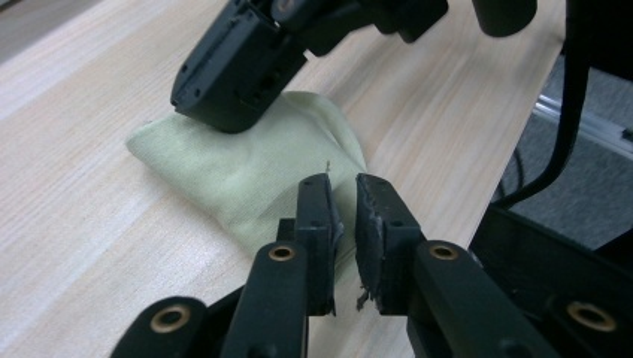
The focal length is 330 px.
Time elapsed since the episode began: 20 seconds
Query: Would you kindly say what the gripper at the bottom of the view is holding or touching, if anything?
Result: Its jaws appear to be gripping the edge of a pale green cloth.
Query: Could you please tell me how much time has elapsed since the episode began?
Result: 20 seconds
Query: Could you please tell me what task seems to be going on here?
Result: Folding or handling a cloth
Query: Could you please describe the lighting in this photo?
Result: The tabletop is brightly and fairly evenly lit, while the area at the lower right is darker.
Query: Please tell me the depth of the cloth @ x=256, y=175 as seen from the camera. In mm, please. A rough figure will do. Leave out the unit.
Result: 98
